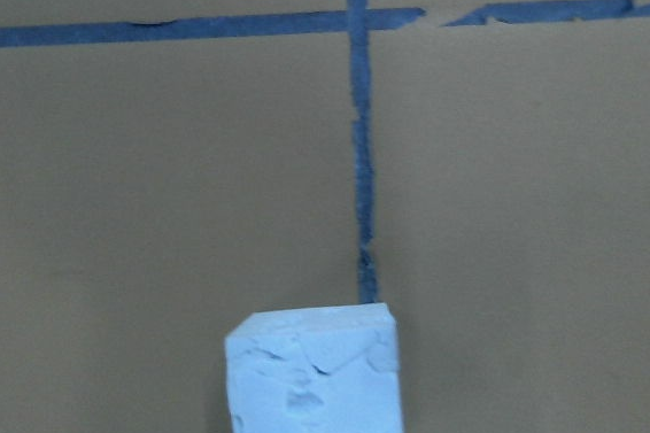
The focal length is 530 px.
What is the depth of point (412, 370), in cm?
24.5
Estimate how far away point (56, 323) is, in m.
0.26
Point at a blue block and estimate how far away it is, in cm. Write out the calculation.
Position in the image: (314, 384)
Endpoints: (228, 402), (399, 388)
Size in the image = √((399 − 228)² + (402 − 388)²) = 172 px
True size ≈ 5.9 cm
Depth = focal length × true size ÷ size in the image = 530 × 5.9 ÷ 172 = 18.2 cm
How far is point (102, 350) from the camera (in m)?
0.25
